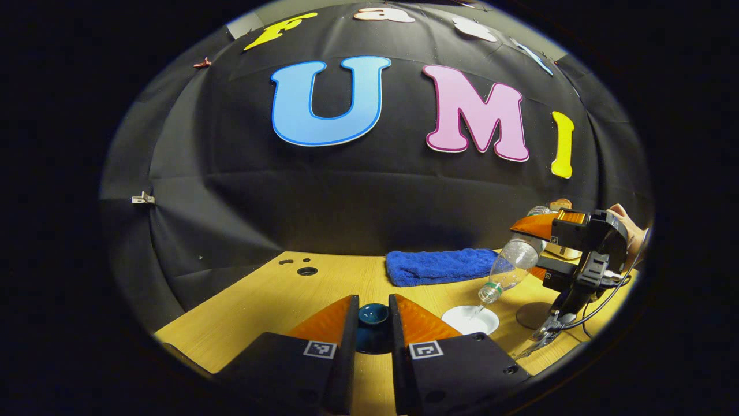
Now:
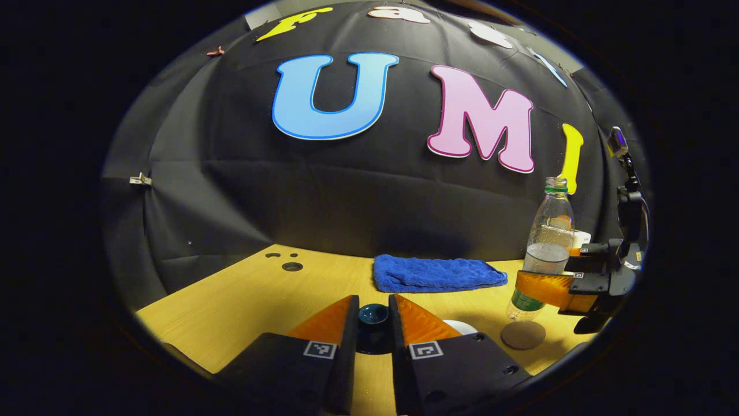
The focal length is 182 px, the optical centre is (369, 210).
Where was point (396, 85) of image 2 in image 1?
[390, 86]
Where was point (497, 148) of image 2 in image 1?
[493, 140]
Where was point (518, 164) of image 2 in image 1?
[513, 154]
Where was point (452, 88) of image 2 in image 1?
[445, 86]
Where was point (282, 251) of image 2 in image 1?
[295, 257]
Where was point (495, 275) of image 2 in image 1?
[503, 261]
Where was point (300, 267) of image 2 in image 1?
[315, 270]
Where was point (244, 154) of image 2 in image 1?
[247, 165]
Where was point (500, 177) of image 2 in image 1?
[498, 167]
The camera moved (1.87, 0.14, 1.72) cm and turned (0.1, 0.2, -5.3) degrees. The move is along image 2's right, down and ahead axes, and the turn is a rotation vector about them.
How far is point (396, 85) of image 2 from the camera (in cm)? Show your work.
Same point in image 1: (390, 86)
Lens distortion: too large to triangulate
Estimated depth ~ 34.0 cm
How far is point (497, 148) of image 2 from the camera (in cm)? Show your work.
Same point in image 1: (493, 140)
Lens distortion: too large to triangulate
Estimated depth ~ 36.8 cm
